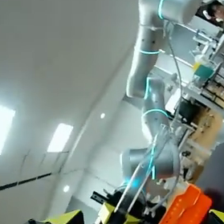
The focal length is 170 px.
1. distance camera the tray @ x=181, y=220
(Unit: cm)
~42.3cm
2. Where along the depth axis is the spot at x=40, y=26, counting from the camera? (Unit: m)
~1.664m
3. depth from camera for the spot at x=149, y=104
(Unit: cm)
~64.1cm
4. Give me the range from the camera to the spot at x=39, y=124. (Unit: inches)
~100.7in
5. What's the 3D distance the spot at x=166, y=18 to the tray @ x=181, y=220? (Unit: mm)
~664mm
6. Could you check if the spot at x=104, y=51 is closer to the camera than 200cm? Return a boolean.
False
